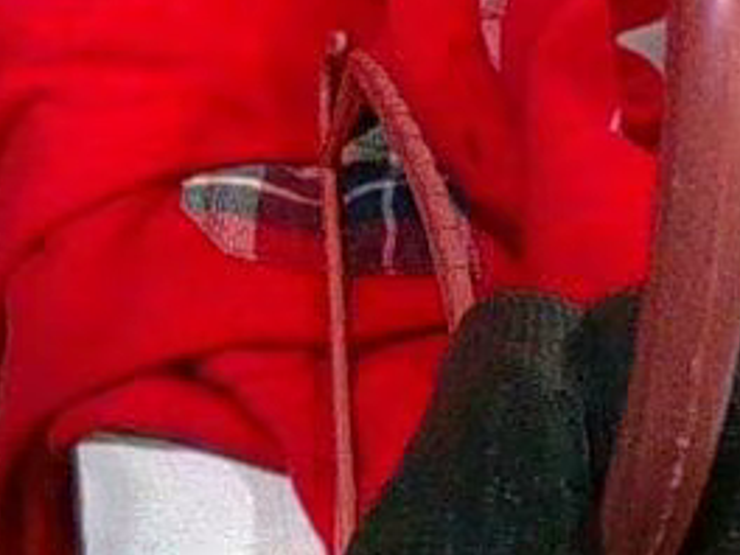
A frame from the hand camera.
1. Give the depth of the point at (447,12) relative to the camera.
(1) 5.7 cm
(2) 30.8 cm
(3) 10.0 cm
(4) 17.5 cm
(2) 30.8 cm
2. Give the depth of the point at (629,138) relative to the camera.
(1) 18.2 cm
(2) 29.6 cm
(2) 29.6 cm
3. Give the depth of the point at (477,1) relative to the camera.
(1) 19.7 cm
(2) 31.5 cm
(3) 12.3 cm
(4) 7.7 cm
(2) 31.5 cm
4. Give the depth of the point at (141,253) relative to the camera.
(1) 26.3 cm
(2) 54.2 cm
(1) 26.3 cm
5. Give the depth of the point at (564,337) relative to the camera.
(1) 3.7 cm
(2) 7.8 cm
(2) 7.8 cm
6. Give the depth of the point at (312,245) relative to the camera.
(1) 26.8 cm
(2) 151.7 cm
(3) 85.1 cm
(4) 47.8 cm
(1) 26.8 cm
